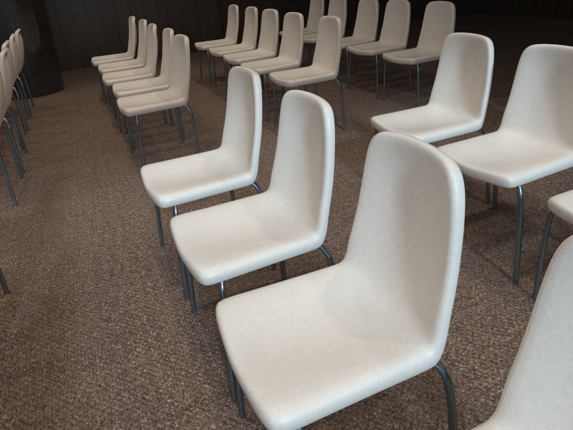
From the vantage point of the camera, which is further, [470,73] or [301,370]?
[470,73]

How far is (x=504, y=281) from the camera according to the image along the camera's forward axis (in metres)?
2.18

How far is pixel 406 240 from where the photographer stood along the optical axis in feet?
4.45

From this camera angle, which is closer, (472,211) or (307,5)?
(472,211)

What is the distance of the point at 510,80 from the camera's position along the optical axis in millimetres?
5065

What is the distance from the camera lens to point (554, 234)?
247 centimetres

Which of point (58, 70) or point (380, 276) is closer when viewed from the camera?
point (380, 276)

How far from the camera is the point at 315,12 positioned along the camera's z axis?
21.0 feet

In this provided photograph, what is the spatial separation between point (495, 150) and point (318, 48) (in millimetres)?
2279

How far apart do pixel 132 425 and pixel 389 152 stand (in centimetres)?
118

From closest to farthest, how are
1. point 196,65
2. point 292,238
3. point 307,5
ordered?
1. point 292,238
2. point 196,65
3. point 307,5

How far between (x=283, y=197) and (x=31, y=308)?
1.24 metres

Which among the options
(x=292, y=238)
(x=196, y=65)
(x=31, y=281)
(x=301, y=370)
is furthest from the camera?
(x=196, y=65)

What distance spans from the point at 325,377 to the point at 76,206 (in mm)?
2492

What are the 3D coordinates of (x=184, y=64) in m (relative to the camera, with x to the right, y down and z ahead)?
(-0.76, -1.12, 3.64)

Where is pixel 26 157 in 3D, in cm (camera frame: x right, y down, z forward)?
(-212, -47, 410)

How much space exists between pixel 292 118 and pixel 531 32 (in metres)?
7.30

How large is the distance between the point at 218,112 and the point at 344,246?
2.78 m

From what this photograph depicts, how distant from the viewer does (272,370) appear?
1.22 meters

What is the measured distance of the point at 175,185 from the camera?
2.19 metres

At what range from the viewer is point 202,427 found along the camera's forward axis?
5.52 feet

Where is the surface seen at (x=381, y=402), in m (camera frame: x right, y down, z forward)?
(0.30, 0.59, 1.70)

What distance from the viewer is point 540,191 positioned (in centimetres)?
286
